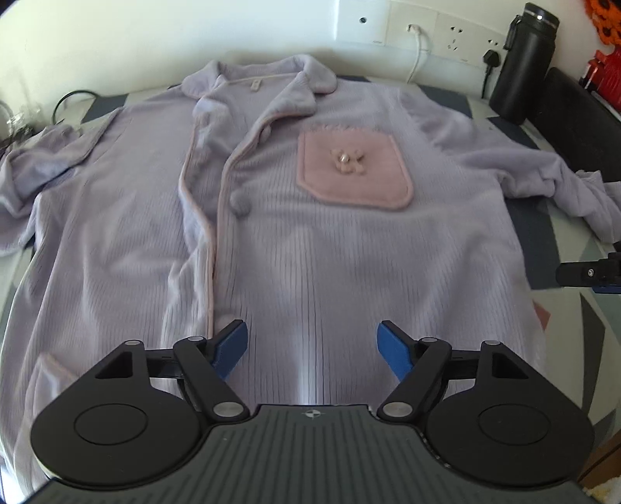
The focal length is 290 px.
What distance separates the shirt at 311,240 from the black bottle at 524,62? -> 0.490 m
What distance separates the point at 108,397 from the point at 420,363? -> 0.090 m
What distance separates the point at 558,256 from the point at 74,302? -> 0.491 m
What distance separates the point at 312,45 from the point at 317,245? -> 0.380 m
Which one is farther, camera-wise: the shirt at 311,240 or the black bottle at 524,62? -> the black bottle
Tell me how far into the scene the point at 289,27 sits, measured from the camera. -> 0.357 m
